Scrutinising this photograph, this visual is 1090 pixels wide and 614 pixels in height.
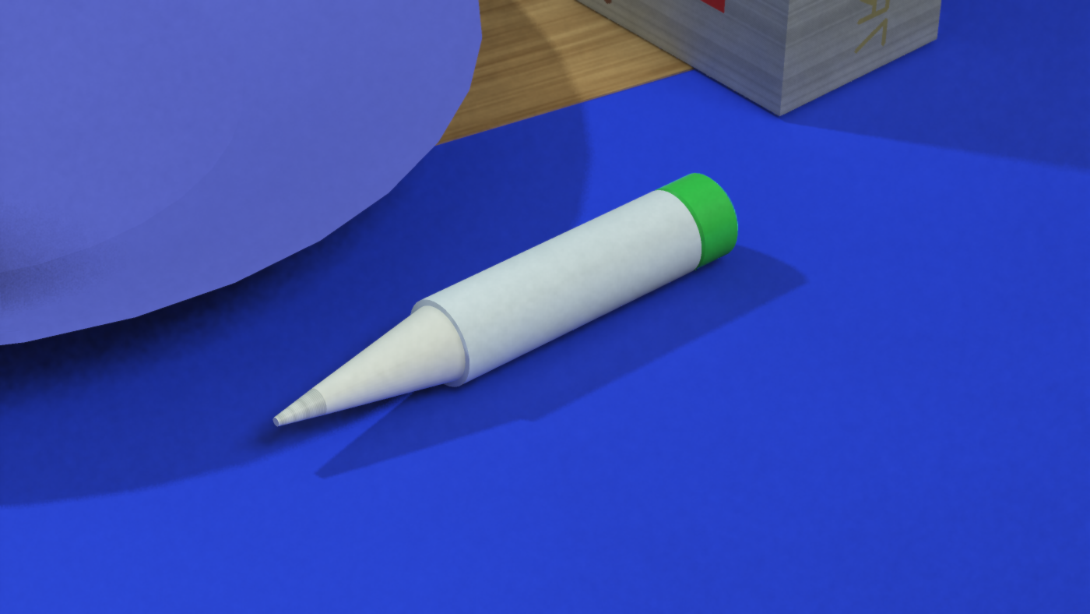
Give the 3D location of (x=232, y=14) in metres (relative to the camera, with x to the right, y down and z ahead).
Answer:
(-0.068, -0.064, 0.694)

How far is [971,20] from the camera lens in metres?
0.712

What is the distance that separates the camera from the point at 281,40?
0.682m

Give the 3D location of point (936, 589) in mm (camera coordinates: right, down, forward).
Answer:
(68, 49, 553)

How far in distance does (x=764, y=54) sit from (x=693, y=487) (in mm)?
131

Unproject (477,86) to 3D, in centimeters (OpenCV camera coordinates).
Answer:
(-1.4, -4.7, 68.3)

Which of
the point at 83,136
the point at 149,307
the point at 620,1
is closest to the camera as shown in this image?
the point at 149,307

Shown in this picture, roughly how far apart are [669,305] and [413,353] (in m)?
0.062

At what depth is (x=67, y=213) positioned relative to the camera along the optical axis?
2.076ft

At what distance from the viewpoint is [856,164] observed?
663 millimetres

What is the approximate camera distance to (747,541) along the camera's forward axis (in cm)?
56.3

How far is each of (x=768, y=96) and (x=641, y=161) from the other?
34 mm

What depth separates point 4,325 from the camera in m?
0.575

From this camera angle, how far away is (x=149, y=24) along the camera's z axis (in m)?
0.693

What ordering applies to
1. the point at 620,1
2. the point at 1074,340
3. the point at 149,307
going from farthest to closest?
the point at 620,1
the point at 1074,340
the point at 149,307

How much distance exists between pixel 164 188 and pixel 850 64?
15.1 cm

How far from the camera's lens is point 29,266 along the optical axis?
61.8 centimetres

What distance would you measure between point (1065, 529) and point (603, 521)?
0.082 m

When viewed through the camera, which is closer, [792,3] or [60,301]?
[60,301]

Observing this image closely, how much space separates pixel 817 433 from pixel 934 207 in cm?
8.1

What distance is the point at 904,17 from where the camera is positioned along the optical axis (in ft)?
2.265
